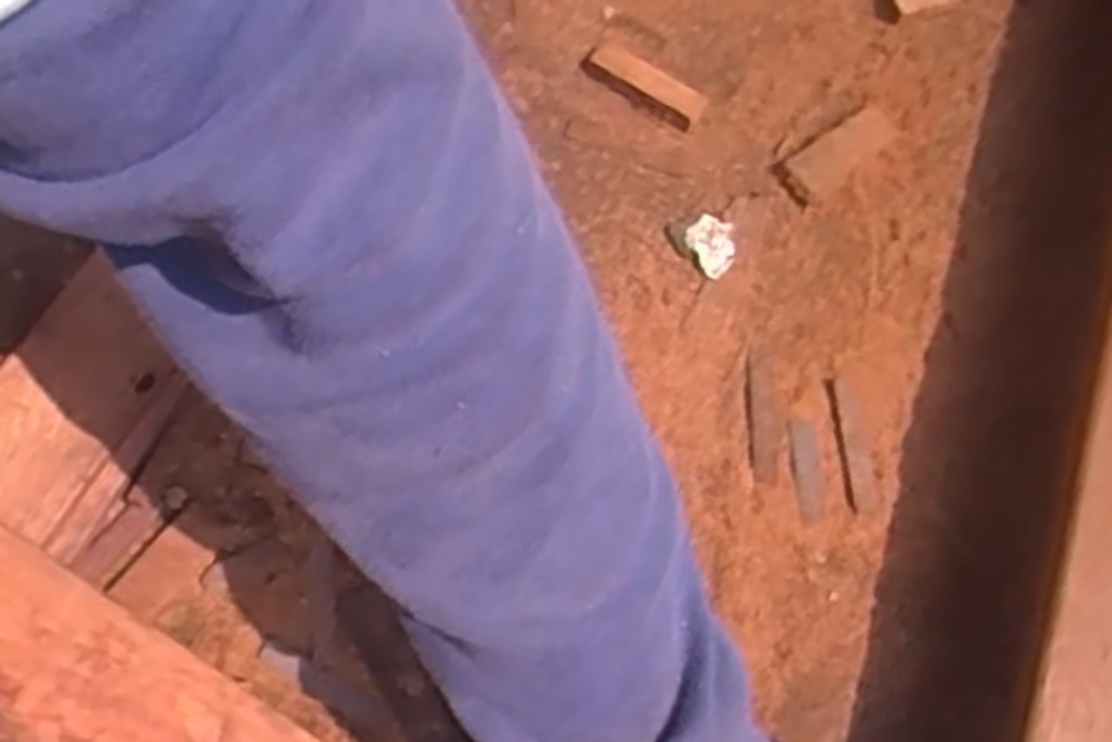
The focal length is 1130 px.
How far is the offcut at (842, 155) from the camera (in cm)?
60.0
